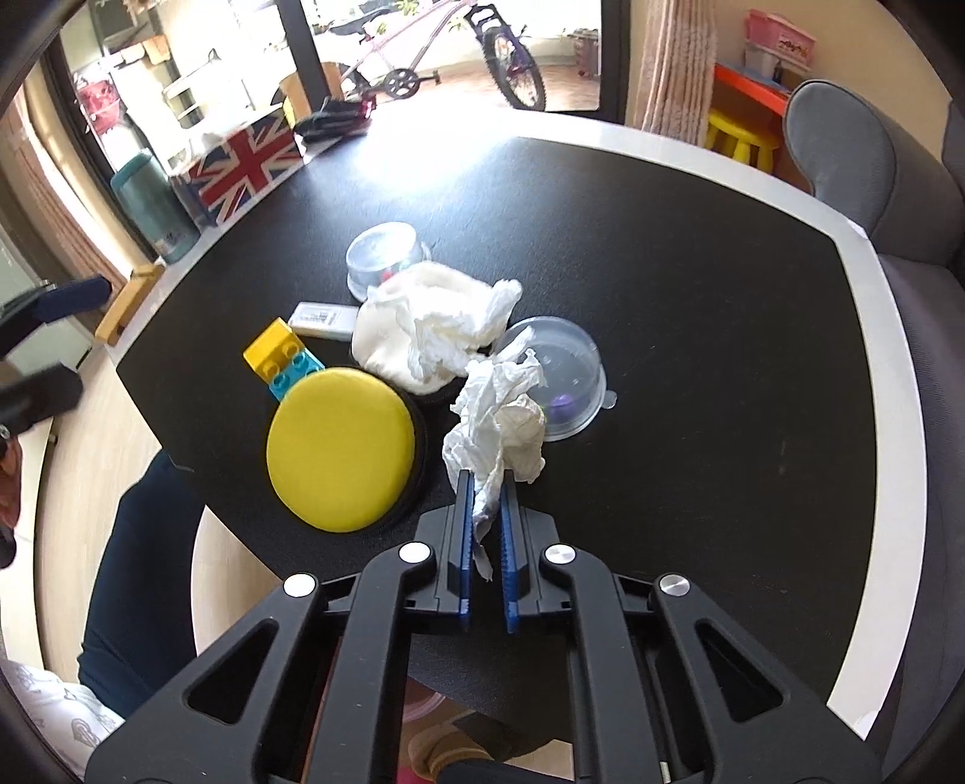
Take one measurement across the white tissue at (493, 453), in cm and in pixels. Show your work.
Real span ≈ 3.6 cm
Opposite edges: (442, 453), (541, 454)
Apparent span = √((541 - 442)² + (454 - 453)²) = 99 px
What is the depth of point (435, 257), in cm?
24.5
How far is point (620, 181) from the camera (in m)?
0.277
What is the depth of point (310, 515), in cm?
13.8
